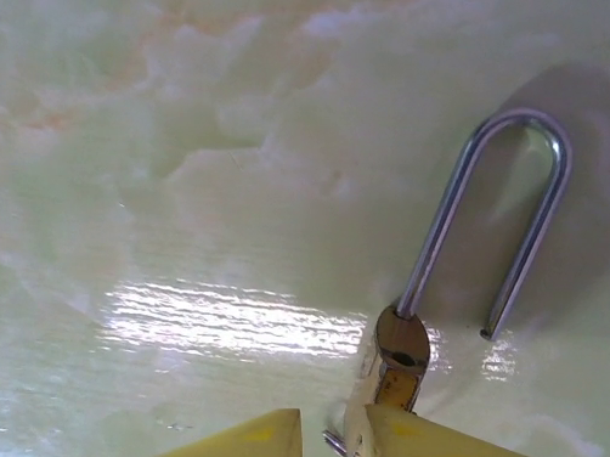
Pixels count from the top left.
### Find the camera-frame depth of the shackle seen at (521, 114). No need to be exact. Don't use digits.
Ten centimetres

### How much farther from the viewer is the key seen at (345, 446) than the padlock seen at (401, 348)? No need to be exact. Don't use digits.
Three centimetres

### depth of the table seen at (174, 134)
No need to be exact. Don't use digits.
Twelve centimetres

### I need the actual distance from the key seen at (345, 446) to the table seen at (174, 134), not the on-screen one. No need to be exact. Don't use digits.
Ten centimetres

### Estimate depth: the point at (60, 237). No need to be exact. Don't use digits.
Thirteen centimetres

